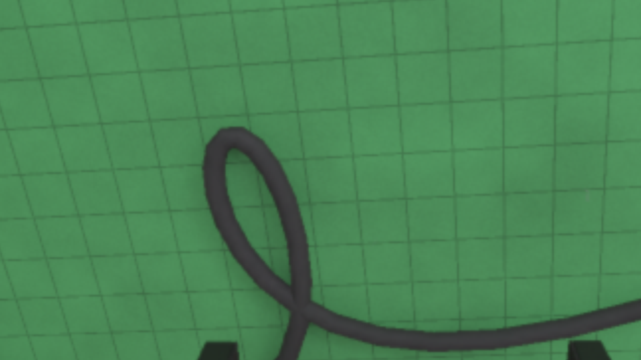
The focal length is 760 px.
How far away from the viewer does point (556, 117) sit (millimetres)? Tell me briefly.
Answer: Estimated at 198 millimetres.
How far into the scene is point (606, 303), counting from the camera (millimetres)? Tell me briefly.
Answer: Maybe 218 millimetres.
Work out how far point (250, 36) is from the camera's viewpoint. Report lengths in millimetres. Tell me briefly.
Answer: Approximately 200 millimetres.
Roughly how far is point (606, 303) from point (616, 333) in the actual scene (millimetres)? Answer in a sentence.
Answer: It comes to 11 millimetres.
Is point (491, 36) less than 390 millimetres away from where the picture was taken? (yes/no)
Answer: yes
Where along the depth axis is point (274, 8), counting from the camera (millimetres)? Answer in a sentence.
Answer: It's roughly 197 millimetres from the lens.
Estimate depth: point (414, 180). Report lengths in millimetres. Tell me briefly.
Answer: Maybe 210 millimetres.
